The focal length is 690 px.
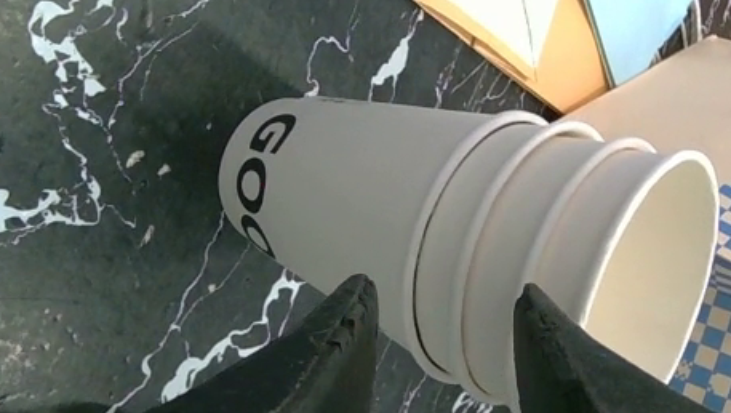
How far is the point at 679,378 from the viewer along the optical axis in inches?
15.16

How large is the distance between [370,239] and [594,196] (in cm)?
6.4

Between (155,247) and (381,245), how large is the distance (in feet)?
0.340

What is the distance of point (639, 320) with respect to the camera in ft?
0.713

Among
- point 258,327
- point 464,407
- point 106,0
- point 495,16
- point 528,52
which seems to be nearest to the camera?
point 106,0

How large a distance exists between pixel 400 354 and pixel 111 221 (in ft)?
0.621

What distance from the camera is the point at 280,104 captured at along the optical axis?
0.257 m

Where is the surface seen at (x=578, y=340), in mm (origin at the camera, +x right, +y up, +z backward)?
(31, -20, -99)

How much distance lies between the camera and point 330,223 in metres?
0.208

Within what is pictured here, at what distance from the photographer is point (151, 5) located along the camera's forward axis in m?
0.233

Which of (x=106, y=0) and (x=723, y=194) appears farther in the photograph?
(x=723, y=194)

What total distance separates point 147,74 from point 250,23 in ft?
0.143

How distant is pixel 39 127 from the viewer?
219mm

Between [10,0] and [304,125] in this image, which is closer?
[10,0]

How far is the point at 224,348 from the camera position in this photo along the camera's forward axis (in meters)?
0.292

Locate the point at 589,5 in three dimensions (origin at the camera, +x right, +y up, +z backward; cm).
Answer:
(13.7, 12.2, -40.6)

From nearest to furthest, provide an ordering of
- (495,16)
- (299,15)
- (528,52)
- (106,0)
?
(106,0)
(299,15)
(495,16)
(528,52)

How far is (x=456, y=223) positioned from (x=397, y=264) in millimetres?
22

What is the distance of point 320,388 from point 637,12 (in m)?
0.436

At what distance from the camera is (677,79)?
18.60 inches

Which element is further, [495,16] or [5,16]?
[495,16]

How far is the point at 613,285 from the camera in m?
0.219

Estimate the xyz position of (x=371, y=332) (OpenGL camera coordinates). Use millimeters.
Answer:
(2, -24, -134)
